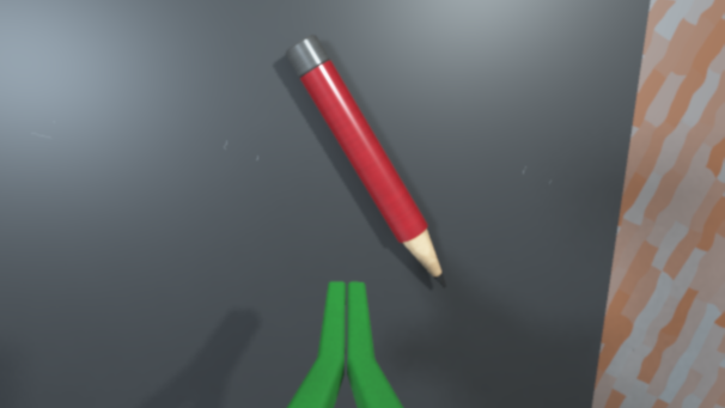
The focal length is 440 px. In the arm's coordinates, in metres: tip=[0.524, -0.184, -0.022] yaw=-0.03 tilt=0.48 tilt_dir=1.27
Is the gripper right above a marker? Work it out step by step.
Marker: pixel (363, 150)
Spot straight below the gripper: (327, 237)
Error right in the image ≈ 0.015 m
Error up in the image ≈ 0.043 m
Image right, in the arm's axes = (cos(yaw), sin(yaw)) = (cos(-0.03), sin(-0.03)) = (1.000, -0.030)
Image up, in the arm's axes = (-sin(yaw), cos(yaw)) = (0.030, 1.000)
Move = error right * image right + error up * image up = 0.015 * (1.000, -0.030) + 0.043 * (0.030, 1.000) = (0.016, 0.043) m
New position = tip + move = (0.524, -0.184) + (0.016, 0.043) = (0.540, -0.141) m
Length of the move = sqrt(0.016^2 + 0.043^2) = 0.046 m
Lined up (within 0.02 m)? 0.046 >= 0.02, so no
